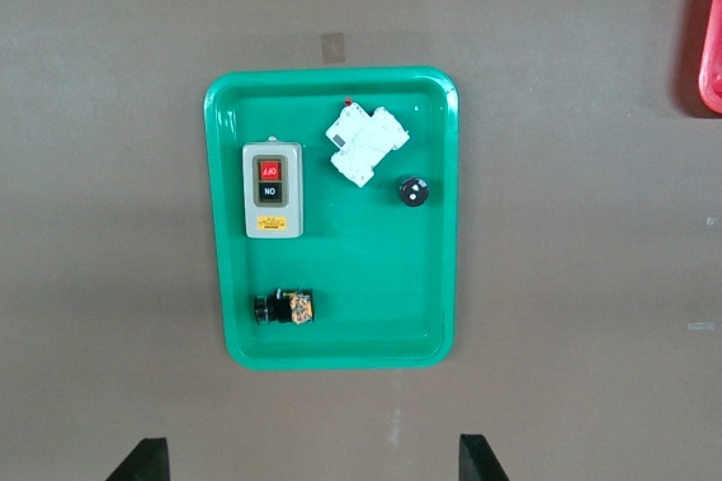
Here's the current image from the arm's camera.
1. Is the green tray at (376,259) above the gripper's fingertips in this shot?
yes
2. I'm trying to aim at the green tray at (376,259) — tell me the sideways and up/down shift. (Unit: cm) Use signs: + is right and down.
(+4.2, -2.6)
